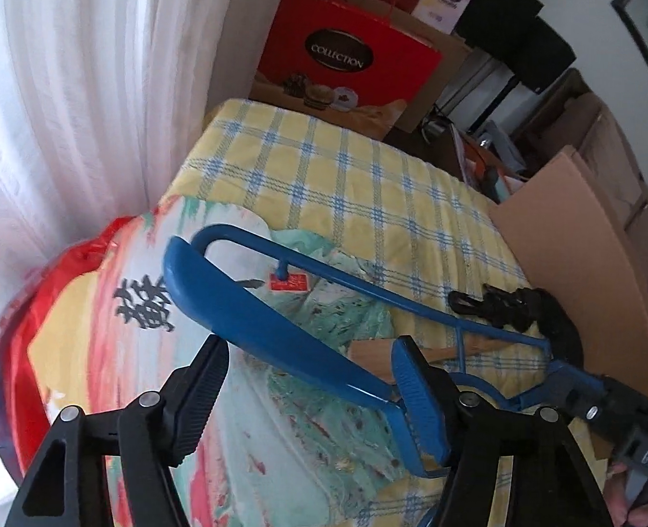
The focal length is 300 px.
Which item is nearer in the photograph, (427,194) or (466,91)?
(427,194)

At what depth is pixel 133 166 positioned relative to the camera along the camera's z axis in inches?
8.85

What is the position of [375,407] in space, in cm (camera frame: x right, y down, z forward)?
(2.3, 6.3, 11.7)

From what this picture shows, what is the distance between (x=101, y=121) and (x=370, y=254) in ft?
0.749

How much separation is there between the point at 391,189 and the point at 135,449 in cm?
22.5

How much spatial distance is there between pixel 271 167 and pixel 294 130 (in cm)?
4.9

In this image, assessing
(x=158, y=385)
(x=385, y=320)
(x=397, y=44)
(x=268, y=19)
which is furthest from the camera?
(x=397, y=44)

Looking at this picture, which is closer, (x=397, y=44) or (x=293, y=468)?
(x=293, y=468)

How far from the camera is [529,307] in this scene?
8.43 inches

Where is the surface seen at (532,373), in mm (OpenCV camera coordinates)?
(186, 96, 201)

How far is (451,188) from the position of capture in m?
0.259

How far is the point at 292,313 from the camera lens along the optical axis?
14.6 centimetres

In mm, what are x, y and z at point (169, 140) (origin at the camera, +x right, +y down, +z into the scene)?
(-131, -106, 214)

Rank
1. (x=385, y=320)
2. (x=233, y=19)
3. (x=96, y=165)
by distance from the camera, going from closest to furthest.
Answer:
(x=385, y=320)
(x=96, y=165)
(x=233, y=19)

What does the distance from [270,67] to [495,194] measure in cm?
57.8

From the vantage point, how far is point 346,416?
129mm

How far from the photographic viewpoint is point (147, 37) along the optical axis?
125 mm

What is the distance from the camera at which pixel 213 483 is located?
96 mm

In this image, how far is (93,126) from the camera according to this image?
16.1cm

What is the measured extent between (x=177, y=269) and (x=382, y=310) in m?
0.115

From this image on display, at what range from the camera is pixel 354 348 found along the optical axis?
147 millimetres

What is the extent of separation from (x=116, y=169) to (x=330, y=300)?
0.748 feet

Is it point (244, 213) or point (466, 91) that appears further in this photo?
point (466, 91)
